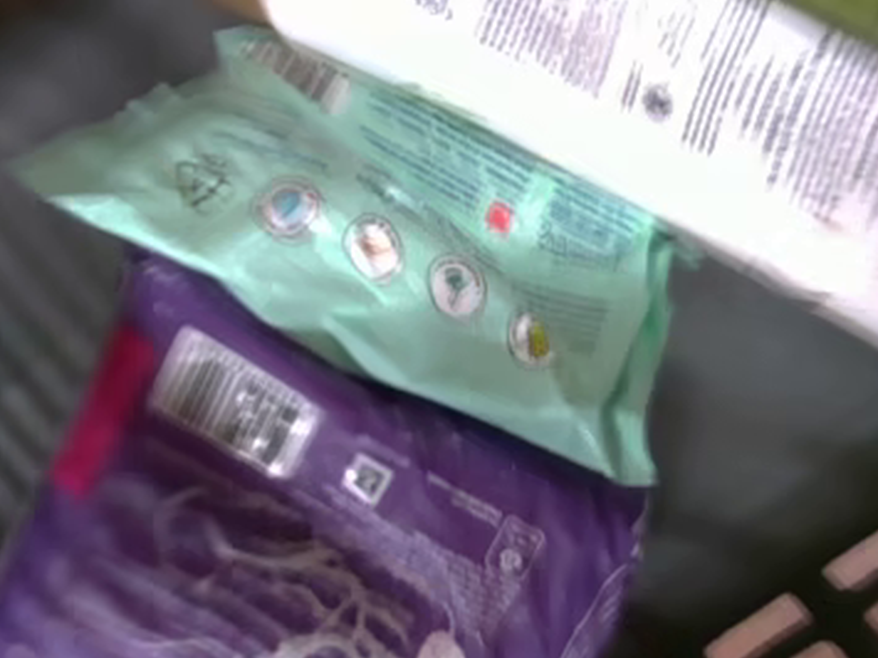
In this photo, the way the white barcode label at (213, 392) must go, left or right, to reach the mint-green pack at (429, 253) is right.
Sliding the mint-green pack at (429, 253) over to the purple pack at (307, 577) would move it in the image in this vertical direction: down.
In image terms, the vertical direction the white barcode label must move to reach the mint-green pack at (429, 253) is up.
